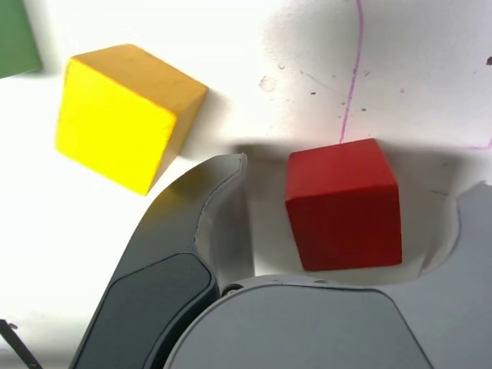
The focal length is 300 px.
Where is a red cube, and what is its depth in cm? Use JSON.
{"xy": [342, 203], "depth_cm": 10.5}
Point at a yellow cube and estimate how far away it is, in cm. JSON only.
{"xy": [131, 107], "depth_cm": 10.3}
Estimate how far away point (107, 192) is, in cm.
17.9
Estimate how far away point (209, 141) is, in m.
0.150
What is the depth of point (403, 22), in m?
0.111
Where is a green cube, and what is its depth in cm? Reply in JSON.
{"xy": [19, 55], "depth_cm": 13.2}
